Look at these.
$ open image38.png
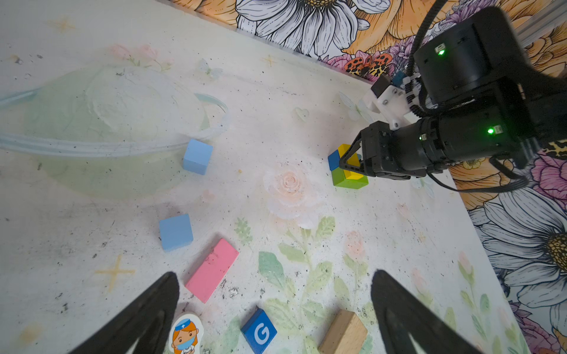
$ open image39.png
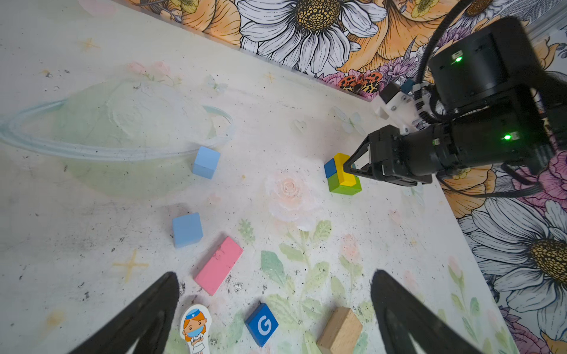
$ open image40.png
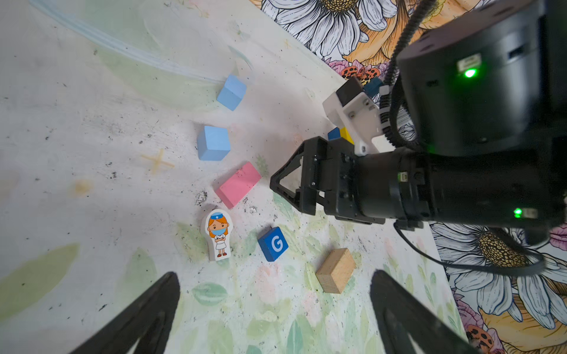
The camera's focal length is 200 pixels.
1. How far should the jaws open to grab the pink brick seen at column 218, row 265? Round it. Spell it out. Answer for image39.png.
three centimetres
